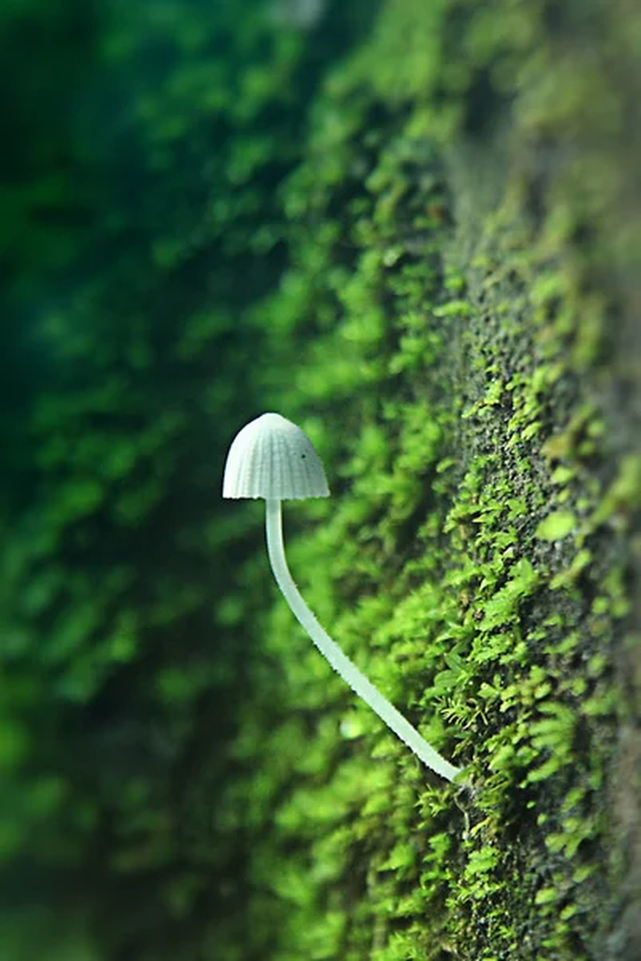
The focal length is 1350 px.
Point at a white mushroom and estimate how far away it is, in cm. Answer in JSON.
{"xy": [300, 478], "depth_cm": 11.5}
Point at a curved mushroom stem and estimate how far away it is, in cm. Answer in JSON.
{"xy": [340, 659], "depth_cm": 11.8}
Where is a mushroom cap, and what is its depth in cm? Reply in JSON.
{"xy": [273, 462], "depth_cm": 11.5}
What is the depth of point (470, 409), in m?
0.121
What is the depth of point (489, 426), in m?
0.118
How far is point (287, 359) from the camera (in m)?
0.153
